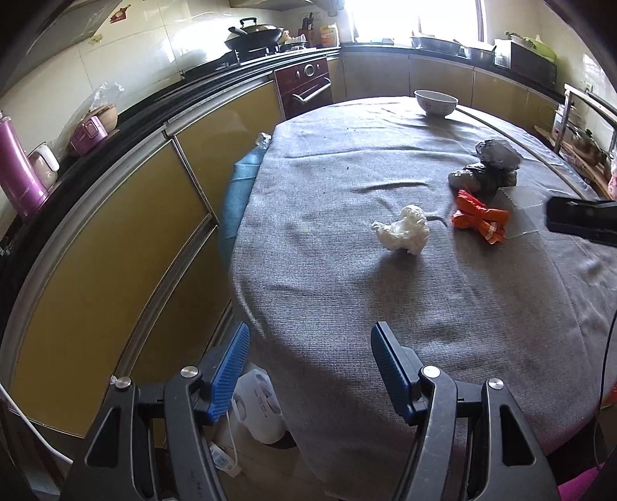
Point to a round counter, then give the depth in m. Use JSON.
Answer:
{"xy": [308, 308], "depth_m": 0.203}

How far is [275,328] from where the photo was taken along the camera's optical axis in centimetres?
19.5

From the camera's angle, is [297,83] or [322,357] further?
[297,83]

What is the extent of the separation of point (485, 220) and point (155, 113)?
497mm

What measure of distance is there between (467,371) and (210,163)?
0.53m

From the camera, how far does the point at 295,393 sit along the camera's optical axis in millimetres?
180

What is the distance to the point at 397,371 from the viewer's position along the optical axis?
7.9cm

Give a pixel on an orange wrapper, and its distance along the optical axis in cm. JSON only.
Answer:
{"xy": [478, 220], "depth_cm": 21.0}

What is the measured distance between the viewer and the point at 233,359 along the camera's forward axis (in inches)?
3.61

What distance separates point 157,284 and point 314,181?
12.93 inches

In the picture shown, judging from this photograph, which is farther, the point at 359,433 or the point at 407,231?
the point at 407,231

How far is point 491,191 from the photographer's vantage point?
0.763 ft

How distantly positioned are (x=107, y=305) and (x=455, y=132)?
742 millimetres

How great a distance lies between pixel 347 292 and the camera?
207 mm

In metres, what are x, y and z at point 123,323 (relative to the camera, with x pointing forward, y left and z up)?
(0.303, 0.313, -0.099)

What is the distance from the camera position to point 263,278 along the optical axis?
0.750ft

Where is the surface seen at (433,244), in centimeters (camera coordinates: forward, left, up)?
(22.3, -13.1, 2.2)

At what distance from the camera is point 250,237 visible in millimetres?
262

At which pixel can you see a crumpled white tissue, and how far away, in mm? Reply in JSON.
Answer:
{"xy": [403, 229], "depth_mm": 200}

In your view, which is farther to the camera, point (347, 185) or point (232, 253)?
point (347, 185)
